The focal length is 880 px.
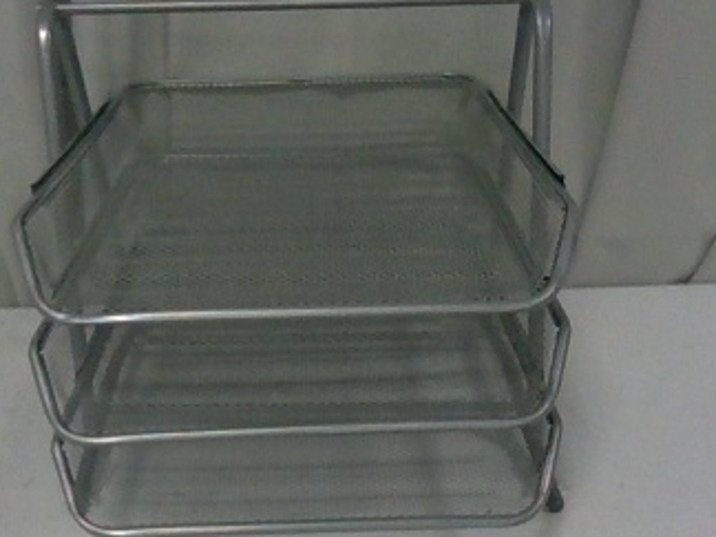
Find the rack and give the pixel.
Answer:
(299, 310)

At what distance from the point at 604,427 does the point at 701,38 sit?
11.44 inches

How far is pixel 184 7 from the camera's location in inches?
24.10

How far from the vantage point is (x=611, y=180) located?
0.715 m

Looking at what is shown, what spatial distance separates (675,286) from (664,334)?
0.086m

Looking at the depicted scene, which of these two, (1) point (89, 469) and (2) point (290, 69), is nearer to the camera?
(1) point (89, 469)

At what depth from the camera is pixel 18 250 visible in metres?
0.391

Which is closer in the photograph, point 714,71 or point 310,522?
point 310,522

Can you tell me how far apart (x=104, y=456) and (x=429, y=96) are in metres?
0.360

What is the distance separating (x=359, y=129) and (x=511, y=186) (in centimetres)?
19.7

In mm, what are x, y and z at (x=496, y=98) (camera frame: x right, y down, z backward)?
(92, -114, -625)

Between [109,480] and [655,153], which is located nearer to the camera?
[109,480]

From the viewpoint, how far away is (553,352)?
0.420 metres

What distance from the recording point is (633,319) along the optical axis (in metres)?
0.707

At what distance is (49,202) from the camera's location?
43.2 centimetres

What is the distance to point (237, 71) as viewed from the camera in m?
0.666

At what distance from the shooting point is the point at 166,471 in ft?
1.693

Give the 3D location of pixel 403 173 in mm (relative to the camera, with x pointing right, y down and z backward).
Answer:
(34, -73, -715)
